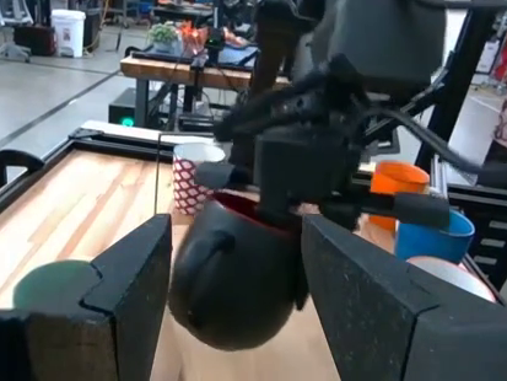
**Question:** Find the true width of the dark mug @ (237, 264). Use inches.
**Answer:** ~3.9 in

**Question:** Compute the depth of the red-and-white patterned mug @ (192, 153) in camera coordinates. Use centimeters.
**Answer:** ~65.2 cm

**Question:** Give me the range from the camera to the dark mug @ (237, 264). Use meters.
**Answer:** ~0.286 m

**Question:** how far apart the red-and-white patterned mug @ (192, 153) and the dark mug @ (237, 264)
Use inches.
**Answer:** ~14.9 in

